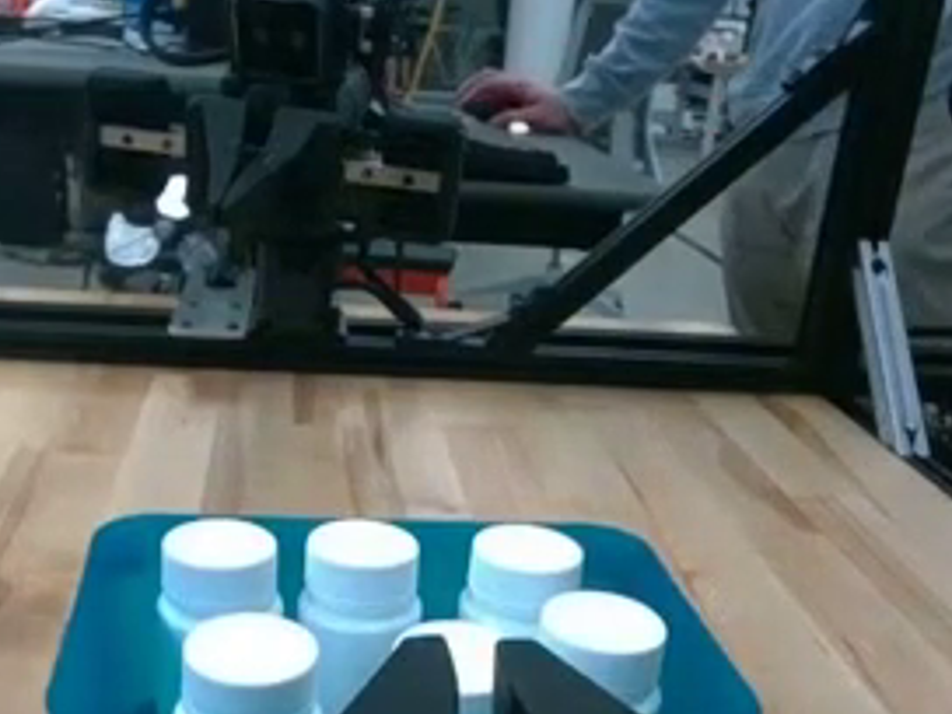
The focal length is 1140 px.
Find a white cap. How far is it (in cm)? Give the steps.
Location: (250, 652)
Edges: (183, 672), (313, 672)
Span in the image = 313 − 183 = 130 px
Actual span ≈ 3.3 cm
Depth = focal length × actual span ÷ span in the image = 1140 × 3.3 ÷ 130 = 28.9 cm
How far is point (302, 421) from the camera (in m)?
0.692
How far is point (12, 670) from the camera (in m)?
0.446
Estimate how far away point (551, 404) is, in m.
0.753
